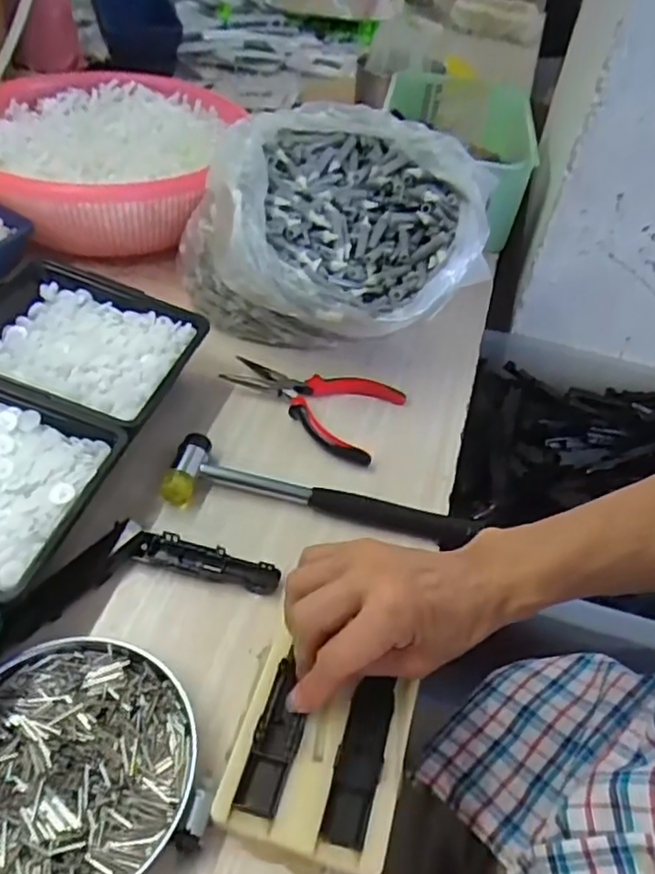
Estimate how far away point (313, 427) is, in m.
0.55
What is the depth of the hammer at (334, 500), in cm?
48.4
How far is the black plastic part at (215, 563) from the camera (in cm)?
43.8
